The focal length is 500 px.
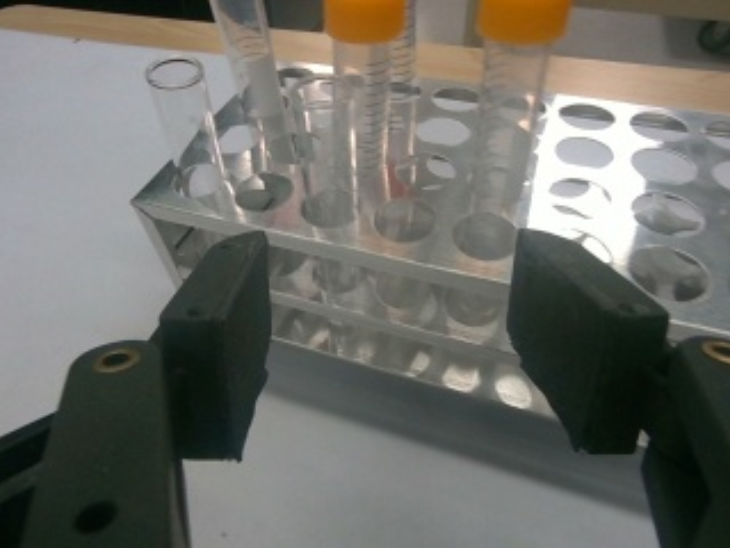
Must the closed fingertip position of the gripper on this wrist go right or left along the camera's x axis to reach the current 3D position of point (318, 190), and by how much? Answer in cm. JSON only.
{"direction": "left", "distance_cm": 2.1}

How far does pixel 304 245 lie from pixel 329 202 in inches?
0.65

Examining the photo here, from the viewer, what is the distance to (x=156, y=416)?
5.8 cm

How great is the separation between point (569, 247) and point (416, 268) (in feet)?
0.16

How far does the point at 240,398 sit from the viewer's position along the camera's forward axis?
7.9 cm

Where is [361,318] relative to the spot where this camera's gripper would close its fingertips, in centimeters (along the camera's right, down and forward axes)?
(-0.8, 0.8, 4.8)

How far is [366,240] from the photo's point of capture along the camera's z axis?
143mm

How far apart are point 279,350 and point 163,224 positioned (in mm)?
70

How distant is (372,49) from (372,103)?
16 millimetres

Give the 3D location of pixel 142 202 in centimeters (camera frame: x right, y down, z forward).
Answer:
(-7.2, -2.3, 15.9)

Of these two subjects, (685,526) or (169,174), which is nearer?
(685,526)

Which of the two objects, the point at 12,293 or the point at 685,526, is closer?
the point at 685,526

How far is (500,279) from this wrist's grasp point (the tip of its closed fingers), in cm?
3.4

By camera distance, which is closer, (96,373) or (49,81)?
(96,373)

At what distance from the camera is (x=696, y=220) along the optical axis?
0.14 metres

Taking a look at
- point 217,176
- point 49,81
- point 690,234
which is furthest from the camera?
point 49,81

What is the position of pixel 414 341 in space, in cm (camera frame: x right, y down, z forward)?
(1.6, 2.3, 16.7)

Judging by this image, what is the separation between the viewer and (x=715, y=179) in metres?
0.15

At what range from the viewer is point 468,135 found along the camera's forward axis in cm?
17.0

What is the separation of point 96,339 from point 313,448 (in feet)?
0.36

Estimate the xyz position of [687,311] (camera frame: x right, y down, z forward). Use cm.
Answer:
(7.7, 0.9, 12.0)

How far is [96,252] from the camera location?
249mm

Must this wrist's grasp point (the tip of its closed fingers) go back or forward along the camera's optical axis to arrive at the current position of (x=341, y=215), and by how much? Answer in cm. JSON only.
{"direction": "forward", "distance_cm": 3.7}

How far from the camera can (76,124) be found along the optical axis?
33.3 centimetres

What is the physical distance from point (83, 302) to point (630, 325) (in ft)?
0.75

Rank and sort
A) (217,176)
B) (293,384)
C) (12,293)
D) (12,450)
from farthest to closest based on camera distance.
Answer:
(12,293)
(293,384)
(217,176)
(12,450)

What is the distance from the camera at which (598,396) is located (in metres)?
0.08
